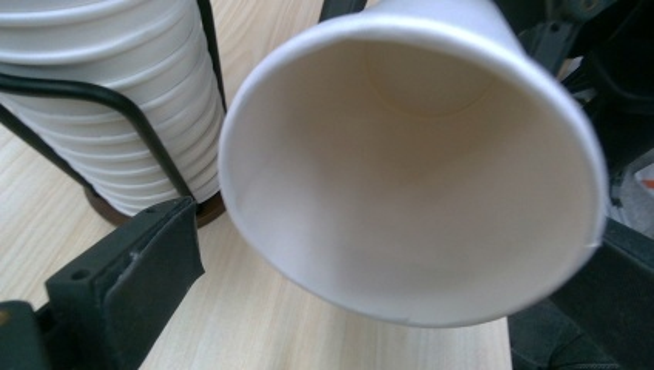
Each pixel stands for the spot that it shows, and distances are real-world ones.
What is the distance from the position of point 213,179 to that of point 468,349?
0.194 meters

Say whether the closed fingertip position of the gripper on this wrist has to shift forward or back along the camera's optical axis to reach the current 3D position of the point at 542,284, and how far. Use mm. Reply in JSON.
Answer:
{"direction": "back", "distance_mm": 47}

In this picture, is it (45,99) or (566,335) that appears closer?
(45,99)

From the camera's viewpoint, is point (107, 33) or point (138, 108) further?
point (138, 108)

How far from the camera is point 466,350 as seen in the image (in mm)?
210

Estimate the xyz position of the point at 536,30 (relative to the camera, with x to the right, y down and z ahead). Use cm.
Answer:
(7.4, -5.5, 11.8)

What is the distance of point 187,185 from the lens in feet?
0.622

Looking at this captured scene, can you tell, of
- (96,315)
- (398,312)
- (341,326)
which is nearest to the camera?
(96,315)

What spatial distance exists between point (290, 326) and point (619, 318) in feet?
0.565

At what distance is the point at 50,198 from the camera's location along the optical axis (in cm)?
22.2

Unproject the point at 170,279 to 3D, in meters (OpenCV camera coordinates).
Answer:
(-0.035, 0.021, 0.075)

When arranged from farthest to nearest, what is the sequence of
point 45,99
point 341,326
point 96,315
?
1. point 341,326
2. point 45,99
3. point 96,315

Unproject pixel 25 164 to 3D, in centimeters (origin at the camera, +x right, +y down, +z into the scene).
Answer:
(-21.0, -1.5, 23.1)

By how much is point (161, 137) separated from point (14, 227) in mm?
141

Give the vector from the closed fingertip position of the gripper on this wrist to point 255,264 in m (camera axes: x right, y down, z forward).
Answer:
(-0.057, 0.044, 0.106)

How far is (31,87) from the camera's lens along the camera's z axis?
0.359 feet

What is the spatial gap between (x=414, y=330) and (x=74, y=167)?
0.215 metres

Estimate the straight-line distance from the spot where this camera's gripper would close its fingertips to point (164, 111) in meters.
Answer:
0.094

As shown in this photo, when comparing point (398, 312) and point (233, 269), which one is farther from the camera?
point (233, 269)

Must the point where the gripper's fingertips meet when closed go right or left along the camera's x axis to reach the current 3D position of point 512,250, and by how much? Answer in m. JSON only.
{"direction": "right", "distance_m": 0.034}

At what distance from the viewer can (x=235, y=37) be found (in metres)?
0.333

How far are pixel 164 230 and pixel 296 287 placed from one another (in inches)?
6.07

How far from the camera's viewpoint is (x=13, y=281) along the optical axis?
0.193 meters

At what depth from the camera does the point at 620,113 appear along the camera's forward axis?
1.183 ft

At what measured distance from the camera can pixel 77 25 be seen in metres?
0.102

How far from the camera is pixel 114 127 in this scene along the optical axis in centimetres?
13.7

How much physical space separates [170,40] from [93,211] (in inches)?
6.01
